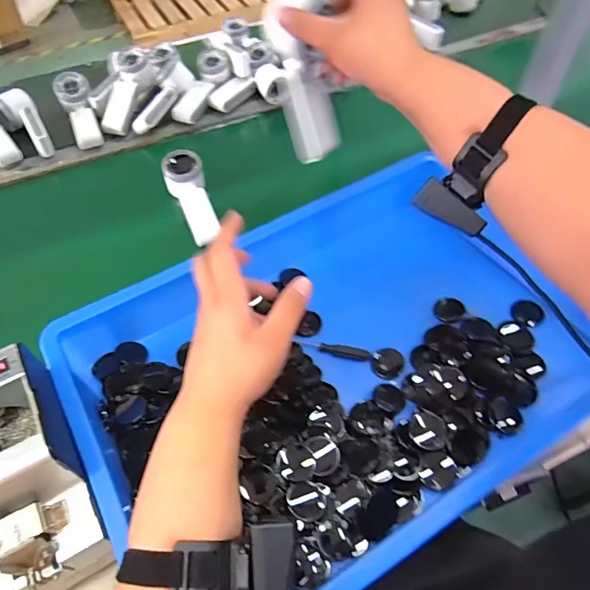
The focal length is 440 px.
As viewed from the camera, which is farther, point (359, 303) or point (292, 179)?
point (292, 179)

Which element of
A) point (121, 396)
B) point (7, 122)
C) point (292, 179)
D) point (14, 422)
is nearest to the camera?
point (14, 422)

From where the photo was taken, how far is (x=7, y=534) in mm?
327

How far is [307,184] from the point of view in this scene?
43.89 inches

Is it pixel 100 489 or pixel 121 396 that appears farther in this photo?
pixel 121 396

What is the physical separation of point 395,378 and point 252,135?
0.690 meters

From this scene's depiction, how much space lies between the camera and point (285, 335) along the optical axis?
34.9 cm

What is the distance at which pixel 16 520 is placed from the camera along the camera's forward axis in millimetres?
333

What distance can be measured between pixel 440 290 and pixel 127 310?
41.3cm

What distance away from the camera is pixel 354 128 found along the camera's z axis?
3.454 feet

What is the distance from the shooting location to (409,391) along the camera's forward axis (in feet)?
1.649

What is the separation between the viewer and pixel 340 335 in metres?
0.668

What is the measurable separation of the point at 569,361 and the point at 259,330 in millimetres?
370

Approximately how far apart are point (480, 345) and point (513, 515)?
2.709 ft

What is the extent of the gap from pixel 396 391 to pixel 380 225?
23.6 cm

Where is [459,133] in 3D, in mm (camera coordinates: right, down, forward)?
(144, -140, 410)

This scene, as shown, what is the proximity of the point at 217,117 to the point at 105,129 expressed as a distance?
0.206 m

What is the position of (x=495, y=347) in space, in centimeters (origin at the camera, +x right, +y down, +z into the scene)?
(23.5, 6.4, 52.9)

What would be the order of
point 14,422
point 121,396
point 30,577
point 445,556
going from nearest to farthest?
point 30,577 < point 14,422 < point 121,396 < point 445,556

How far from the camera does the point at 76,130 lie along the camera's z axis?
81.6 cm

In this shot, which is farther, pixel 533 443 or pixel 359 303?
pixel 359 303

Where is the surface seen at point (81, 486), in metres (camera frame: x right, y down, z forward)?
(-0.191, 0.172, 0.378)

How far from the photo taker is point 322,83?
53.6 cm
